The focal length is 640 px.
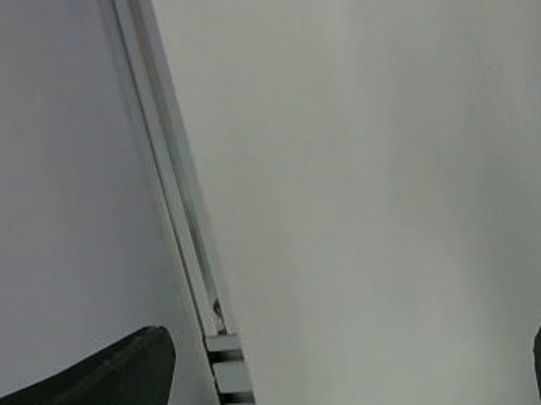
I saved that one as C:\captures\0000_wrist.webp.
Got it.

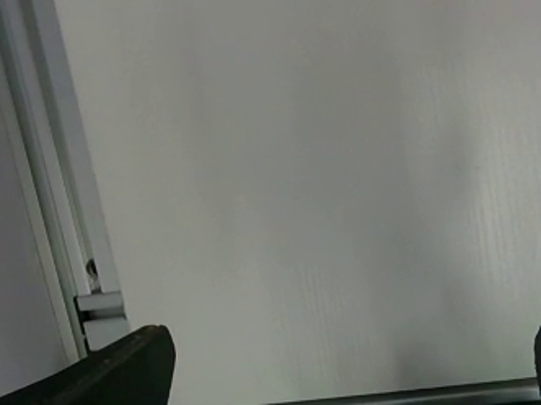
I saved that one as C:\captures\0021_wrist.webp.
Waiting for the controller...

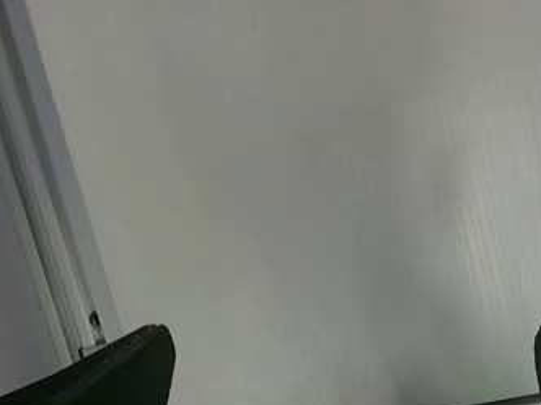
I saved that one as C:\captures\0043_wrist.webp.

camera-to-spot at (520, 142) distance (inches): 14.4
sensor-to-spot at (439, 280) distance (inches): 15.1
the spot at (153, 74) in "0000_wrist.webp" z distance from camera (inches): 15.8
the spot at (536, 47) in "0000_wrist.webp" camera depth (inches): 10.7
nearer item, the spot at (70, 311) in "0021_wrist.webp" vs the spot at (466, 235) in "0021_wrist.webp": spot at (466, 235) in "0021_wrist.webp"
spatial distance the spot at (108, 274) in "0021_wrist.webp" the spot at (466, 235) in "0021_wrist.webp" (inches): 9.2
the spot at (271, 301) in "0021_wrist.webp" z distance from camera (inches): 15.7
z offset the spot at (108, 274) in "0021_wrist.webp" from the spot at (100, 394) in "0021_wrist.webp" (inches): 12.7
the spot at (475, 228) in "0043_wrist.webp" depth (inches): 14.8
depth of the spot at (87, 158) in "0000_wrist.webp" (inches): 16.3
